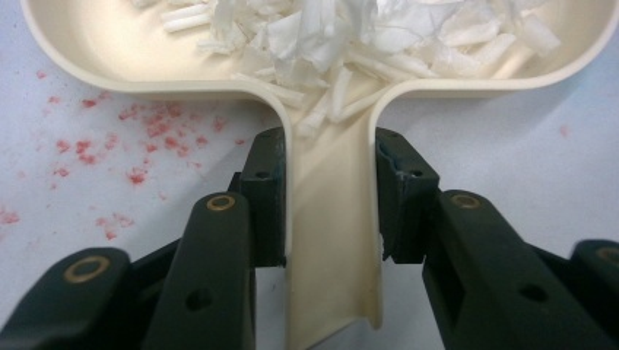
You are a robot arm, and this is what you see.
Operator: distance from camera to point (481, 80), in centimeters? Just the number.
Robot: 8.9
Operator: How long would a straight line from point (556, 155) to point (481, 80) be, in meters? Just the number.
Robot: 0.049
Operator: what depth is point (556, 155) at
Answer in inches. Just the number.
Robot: 4.4
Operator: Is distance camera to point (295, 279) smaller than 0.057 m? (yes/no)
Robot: no
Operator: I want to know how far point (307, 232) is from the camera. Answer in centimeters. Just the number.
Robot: 9.6
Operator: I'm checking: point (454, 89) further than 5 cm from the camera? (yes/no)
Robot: yes
